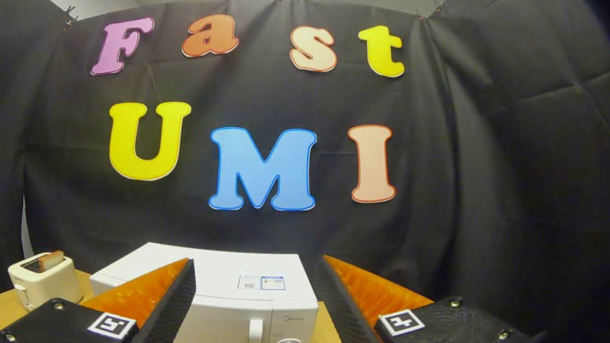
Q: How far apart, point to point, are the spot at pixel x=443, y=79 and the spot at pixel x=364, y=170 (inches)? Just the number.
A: 21.4
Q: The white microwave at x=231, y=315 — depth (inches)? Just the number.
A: 12.9
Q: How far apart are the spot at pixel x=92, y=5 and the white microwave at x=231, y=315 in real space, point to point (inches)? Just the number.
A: 95.1
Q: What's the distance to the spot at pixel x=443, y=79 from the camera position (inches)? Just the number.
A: 34.5
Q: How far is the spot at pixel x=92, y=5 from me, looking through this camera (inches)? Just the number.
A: 42.4
